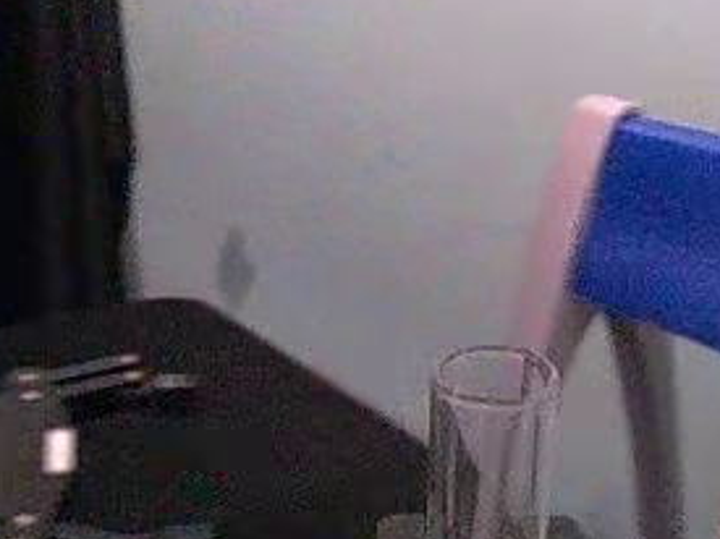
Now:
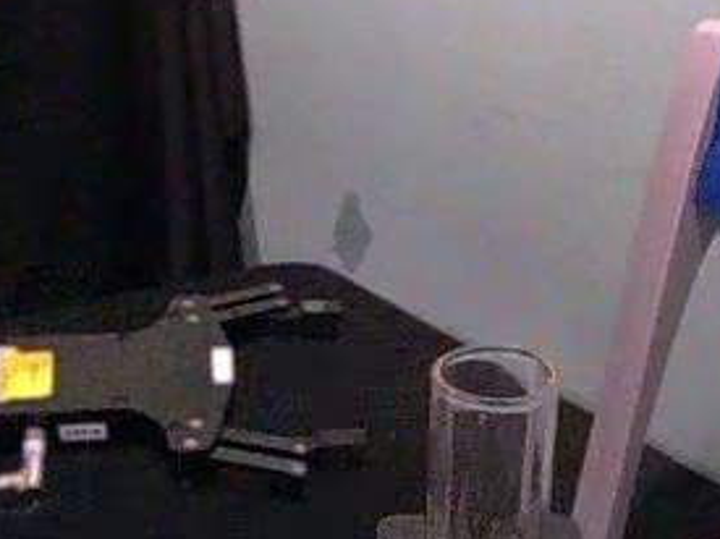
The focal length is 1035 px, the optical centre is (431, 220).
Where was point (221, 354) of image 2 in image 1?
[59, 438]
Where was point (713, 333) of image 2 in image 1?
[596, 401]
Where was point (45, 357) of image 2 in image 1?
out of view
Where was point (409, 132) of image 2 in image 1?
[296, 172]
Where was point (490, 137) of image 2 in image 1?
[377, 184]
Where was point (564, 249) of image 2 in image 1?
[449, 304]
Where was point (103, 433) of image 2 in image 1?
out of view
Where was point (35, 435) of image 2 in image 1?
out of view
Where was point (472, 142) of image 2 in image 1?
[359, 188]
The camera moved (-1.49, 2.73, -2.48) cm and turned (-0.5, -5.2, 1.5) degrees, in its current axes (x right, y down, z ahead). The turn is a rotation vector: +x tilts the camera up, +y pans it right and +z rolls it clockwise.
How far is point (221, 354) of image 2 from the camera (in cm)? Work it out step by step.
Same point in image 1: (59, 438)
Lens distortion: small
Without the rotation = (59, 438) rotated by (0.5, 5.2, -1.5) degrees = (168, 431)
Parallax in y = 431 - 354 = 77 px
Pixels from centre = 431 - 220 = 211 px
Depth = (focal length * move down - pixels from centre * move ahead) / parallax = (1035 * 2.73 - 211 * (-2.48)) / 77 = (2825.55 - (-523.28)) / 77 = 3348.83 / 77 = 43.5 cm
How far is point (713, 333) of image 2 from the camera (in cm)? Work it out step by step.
Same point in image 1: (596, 401)
Lens distortion: small
Without the rotation = (596, 401) rotated by (0.5, 5.2, -1.5) degrees = (698, 389)
Parallax in y = 389 - 333 = 56 px
Pixels from centre = 389 - 220 = 169 px
Depth = (focal length * move down - pixels from centre * move ahead) / parallax = (1035 * 2.73 - 169 * (-2.48)) / 56 = (2825.55 - (-419.12)) / 56 = 3244.67 / 56 = 57.9 cm
